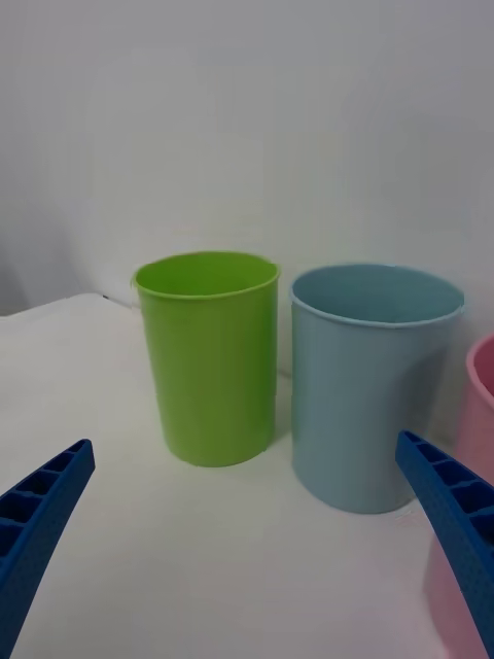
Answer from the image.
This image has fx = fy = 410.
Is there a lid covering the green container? No, the green container is open at the top.
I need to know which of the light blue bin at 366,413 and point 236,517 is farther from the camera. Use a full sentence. Of the light blue bin at 366,413 and point 236,517, the one sitting further away is point 236,517.
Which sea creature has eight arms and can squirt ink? An octopus
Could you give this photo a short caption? Three pastel and bright bins by a wall
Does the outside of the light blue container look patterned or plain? Plain and smooth
